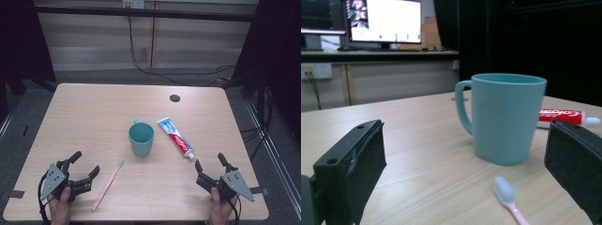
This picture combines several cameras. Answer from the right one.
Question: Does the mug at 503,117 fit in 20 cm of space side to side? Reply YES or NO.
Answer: YES

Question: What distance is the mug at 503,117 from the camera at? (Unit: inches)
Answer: The mug at 503,117 sits 9.2 in from the camera.

